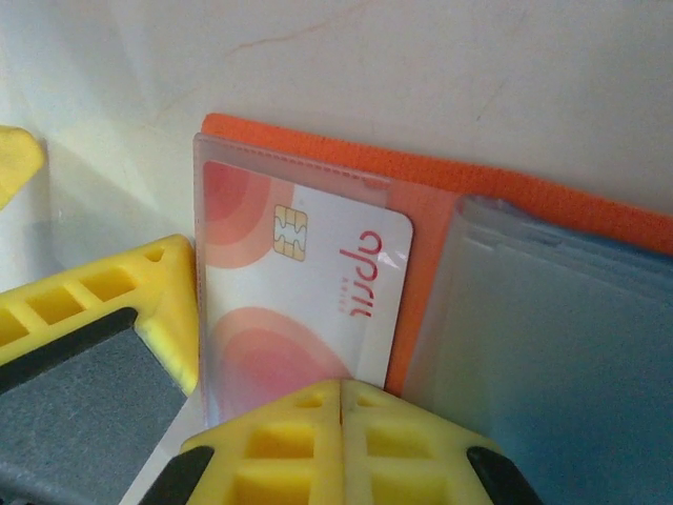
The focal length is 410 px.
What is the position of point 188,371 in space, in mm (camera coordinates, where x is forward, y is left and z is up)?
(105, 37, -30)

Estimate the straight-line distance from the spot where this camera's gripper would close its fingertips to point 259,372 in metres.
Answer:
0.03

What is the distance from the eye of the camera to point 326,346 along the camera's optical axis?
0.09 metres

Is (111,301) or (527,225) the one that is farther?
(111,301)

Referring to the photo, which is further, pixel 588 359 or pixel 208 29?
pixel 208 29

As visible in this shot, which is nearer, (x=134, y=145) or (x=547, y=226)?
(x=547, y=226)

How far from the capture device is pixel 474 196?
0.07 m

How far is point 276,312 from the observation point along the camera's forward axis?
97 millimetres

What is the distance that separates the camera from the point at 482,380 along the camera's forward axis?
75 mm

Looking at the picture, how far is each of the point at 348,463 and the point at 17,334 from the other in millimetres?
71

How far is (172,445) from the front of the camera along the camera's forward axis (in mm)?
164

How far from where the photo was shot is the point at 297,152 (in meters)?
0.09

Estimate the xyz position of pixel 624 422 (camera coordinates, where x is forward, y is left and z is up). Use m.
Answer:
(0.063, -0.044, -0.026)

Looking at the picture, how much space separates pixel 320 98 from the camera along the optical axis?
8.3 cm

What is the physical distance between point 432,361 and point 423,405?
1.0cm

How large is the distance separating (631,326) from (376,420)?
1.66 inches

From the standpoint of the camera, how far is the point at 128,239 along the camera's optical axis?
143 mm

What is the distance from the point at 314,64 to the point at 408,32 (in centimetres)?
2.1

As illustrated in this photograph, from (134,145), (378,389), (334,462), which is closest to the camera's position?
(334,462)

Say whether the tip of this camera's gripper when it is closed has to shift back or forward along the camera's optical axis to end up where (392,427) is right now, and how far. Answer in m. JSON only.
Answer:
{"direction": "back", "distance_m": 0.022}

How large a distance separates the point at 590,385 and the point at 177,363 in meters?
0.09

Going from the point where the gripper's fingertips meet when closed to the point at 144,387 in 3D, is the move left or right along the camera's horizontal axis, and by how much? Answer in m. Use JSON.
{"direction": "left", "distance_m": 0.045}

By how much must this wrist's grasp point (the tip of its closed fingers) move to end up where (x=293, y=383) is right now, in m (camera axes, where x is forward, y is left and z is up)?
(0.006, 0.011, 0.002)

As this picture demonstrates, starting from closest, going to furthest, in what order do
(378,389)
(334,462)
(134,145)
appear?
(334,462) → (378,389) → (134,145)

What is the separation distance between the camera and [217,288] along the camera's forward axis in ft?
0.35

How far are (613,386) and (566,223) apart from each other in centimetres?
2.6

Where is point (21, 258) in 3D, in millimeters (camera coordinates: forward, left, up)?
(216, 165, -3)
